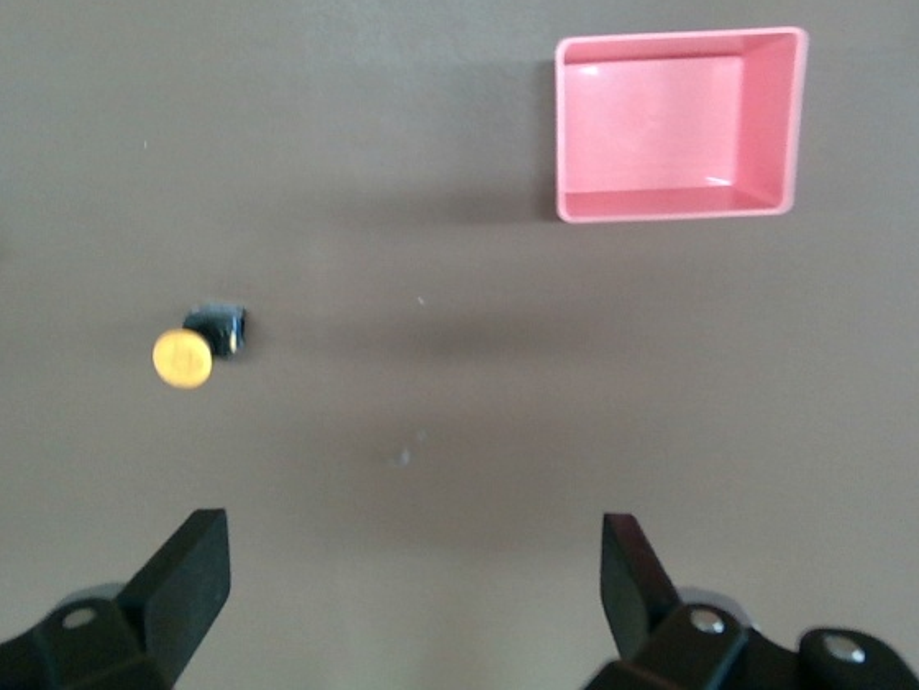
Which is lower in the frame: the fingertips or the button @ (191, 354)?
the fingertips
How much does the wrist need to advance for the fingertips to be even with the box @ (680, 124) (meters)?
0.30 meters
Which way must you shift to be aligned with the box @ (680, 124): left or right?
right
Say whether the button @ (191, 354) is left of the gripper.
yep
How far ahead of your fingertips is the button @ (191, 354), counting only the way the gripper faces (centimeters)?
26 centimeters
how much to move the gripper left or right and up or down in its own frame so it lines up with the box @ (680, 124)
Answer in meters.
right: 0.17 meters / up: 0.15 meters
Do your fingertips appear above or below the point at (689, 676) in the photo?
above
